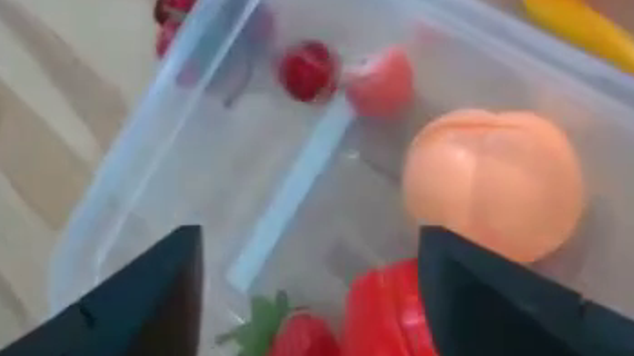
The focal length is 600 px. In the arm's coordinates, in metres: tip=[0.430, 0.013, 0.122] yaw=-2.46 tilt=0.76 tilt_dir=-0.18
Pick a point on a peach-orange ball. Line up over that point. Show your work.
Peach-orange ball: pixel (491, 180)
Going straight down, the gripper lands at: (481, 259)
Error right in the image: about 0.015 m
Error up in the image: about 0.021 m
Image right, in the arm's axes = (cos(yaw), sin(yaw)) = (cos(-2.46), sin(-2.46)) = (-0.777, -0.630)
Image up, in the arm's axes = (-sin(yaw), cos(yaw)) = (0.630, -0.777)
Move = error right * image right + error up * image up = 0.015 * (-0.777, -0.630) + 0.021 * (0.630, -0.777) = (0.002, -0.026) m
New position = tip + move = (0.430, 0.013) + (0.002, -0.026) = (0.432, -0.013) m
Length of the move = sqrt(0.002^2 + (-0.026)^2) = 0.026 m
Lined up to begin with (within 0.02 m)? 0.026 >= 0.02, so no
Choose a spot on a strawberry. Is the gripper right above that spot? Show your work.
Strawberry: pixel (300, 355)
Going straight down, the gripper lands at: (481, 259)
Error right in the image: about -0.058 m
Error up in the image: about -0.034 m
Image right, in the arm's axes = (cos(yaw), sin(yaw)) = (cos(-2.46), sin(-2.46)) = (-0.777, -0.630)
Image up, in the arm's axes = (-sin(yaw), cos(yaw)) = (0.630, -0.777)
Move = error right * image right + error up * image up = -0.058 * (-0.777, -0.630) + (-0.034) * (0.630, -0.777) = (0.024, 0.063) m
New position = tip + move = (0.430, 0.013) + (0.024, 0.063) = (0.454, 0.076) m
Length of the move = sqrt(0.024^2 + 0.063^2) = 0.067 m
Lined up (within 0.02 m)? 0.067 >= 0.02, so no
